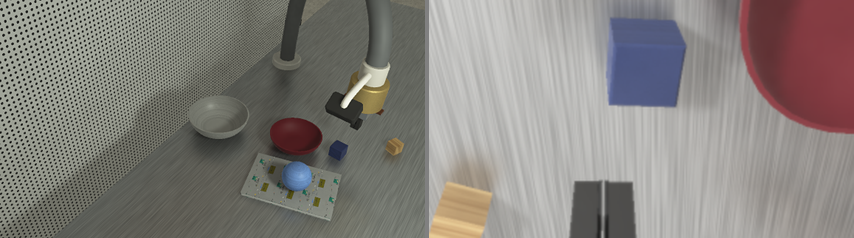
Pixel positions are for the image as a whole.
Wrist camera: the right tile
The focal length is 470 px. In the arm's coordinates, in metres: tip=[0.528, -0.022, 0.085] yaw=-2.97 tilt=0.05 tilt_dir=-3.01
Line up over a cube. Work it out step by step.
Cube: at (645, 61)
Where the gripper would land: (596, 74)
Offset right in the image ≈ 0.020 m
Offset up in the image ≈ 0.024 m
Image right, in the arm's axes = (cos(yaw), sin(yaw)) = (cos(-2.97), sin(-2.97)) = (-0.985, -0.171)
Image up, in the arm's axes = (-sin(yaw), cos(yaw)) = (0.171, -0.985)
Move = offset right × image right + offset up × image up = 0.020 × (-0.985, -0.171) + 0.024 × (0.171, -0.985) = (-0.016, -0.027) m
New position = tip + move = (0.528, -0.022) + (-0.016, -0.027) = (0.512, -0.049) m
Length of the move = √((-0.016)² + (-0.027)²) = 0.031 m
Lined up before moving (within 0.02 m)? 0.031 ≥ 0.02, so no
